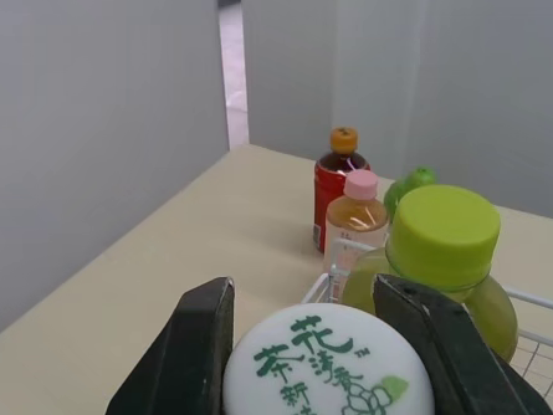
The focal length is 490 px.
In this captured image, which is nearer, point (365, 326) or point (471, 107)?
point (365, 326)

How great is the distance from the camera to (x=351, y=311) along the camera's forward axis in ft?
0.264

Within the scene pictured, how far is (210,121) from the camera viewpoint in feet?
3.212

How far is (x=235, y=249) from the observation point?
586 mm

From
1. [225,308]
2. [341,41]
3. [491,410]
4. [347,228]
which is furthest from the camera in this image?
[341,41]

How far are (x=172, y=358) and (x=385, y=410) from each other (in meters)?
0.030

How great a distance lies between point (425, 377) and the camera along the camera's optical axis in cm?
7.1

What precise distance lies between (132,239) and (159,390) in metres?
0.591

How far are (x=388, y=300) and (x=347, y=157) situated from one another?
1.404ft

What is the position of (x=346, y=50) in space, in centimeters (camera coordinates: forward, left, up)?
(84.6, -11.7, 26.3)

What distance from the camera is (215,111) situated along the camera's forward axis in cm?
98.8

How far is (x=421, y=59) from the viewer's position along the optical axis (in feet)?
2.905

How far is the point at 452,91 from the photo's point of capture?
886mm

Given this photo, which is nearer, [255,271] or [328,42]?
[255,271]

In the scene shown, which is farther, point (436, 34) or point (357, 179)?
point (436, 34)

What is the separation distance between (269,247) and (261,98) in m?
0.467

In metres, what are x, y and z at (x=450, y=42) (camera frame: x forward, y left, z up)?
(0.857, -0.296, 0.279)

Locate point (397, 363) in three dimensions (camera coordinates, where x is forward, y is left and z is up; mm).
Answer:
(72, -18, -23)

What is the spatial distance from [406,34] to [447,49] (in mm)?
76

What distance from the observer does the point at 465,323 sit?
0.075m

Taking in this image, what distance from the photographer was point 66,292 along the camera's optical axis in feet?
1.795

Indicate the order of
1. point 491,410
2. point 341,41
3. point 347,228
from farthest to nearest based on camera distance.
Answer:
point 341,41
point 347,228
point 491,410
